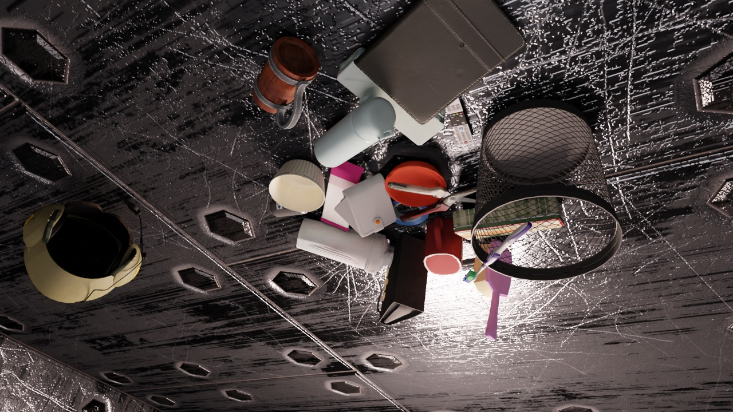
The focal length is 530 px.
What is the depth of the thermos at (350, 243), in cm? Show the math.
Opposite edges: (297, 237), (392, 257)
Real span across the view: about 22.5 cm
Span in pixels = sqrt((392 - 297)^2 + (257 - 237)^2) = 97 px
Distance = focal length * real span / span in pixels = 530 * 22.5 / 97 = 122.9 cm
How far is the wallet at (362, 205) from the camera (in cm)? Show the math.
Opposite edges: (335, 210), (385, 185)
Real span across the view: about 11.5 cm
Span in pixels = sqrt((385 - 335)^2 + (210 - 185)^2) = 56 px
Distance = focal length * real span / span in pixels = 530 * 11.5 / 56 = 108.8 cm
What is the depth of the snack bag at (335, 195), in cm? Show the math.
Opposite edges: (349, 162), (332, 225)
Real span across the view: about 14.0 cm
Span in pixels = sqrt((349 - 332)^2 + (225 - 162)^2) = 65 px
Distance = focal length * real span / span in pixels = 530 * 14.0 / 65 = 114.2 cm
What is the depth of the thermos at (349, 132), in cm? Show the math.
Opposite edges: (314, 154), (393, 108)
Real span across the view: about 15.9 cm
Span in pixels = sqrt((393 - 314)^2 + (154 - 108)^2) = 91 px
Distance = focal length * real span / span in pixels = 530 * 15.9 / 91 = 92.6 cm
